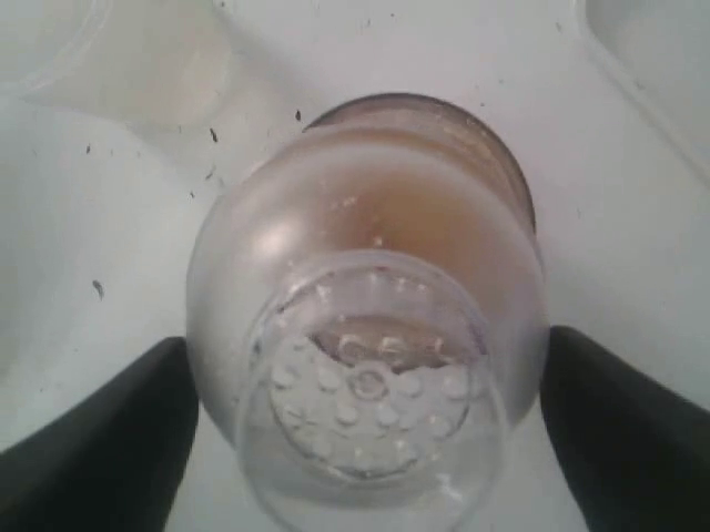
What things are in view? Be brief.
clear bumpy-ended container, black gripper fingers, translucent round item, white surface, dark specks
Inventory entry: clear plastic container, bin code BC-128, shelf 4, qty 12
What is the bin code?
BC-128
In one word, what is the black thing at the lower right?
gripper
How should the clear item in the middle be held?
gently, by its sides
I need to know which is nearer the camera, the surface at (75, 340) or the point at (366, 366).
the point at (366, 366)
